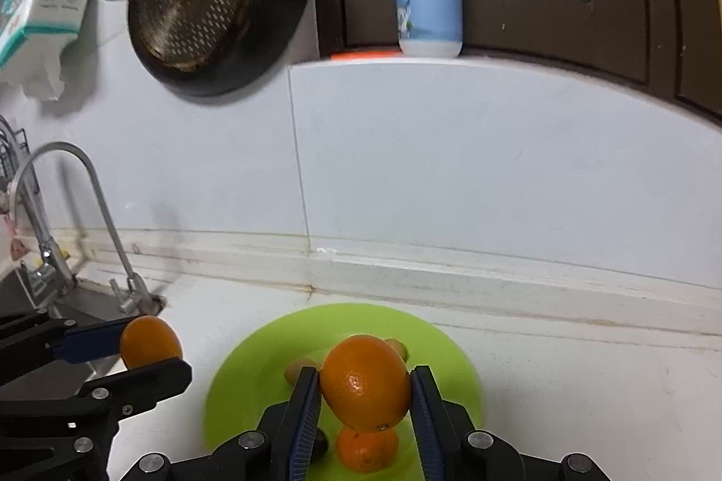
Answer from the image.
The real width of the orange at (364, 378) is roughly 29mm.
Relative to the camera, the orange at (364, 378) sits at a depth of 103mm.
